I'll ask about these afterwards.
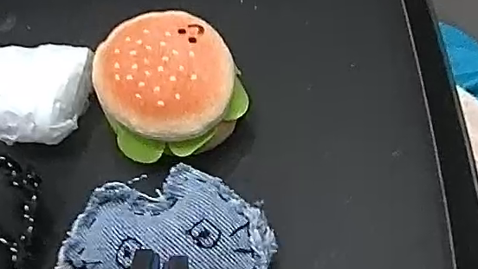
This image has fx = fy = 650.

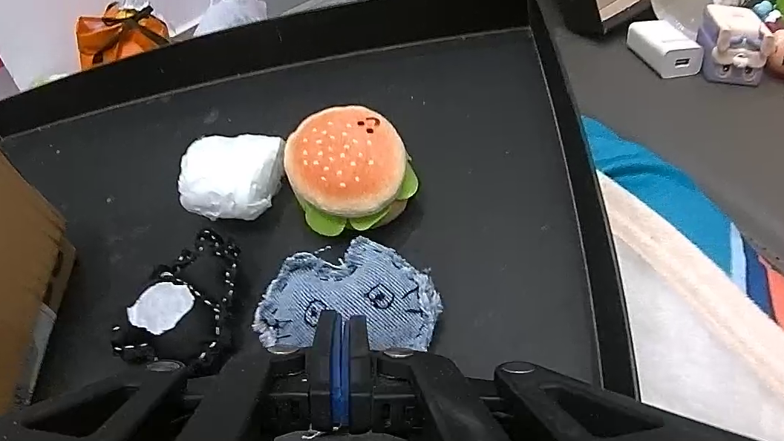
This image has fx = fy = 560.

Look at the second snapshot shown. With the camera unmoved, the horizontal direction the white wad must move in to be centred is right.
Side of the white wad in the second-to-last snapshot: left.
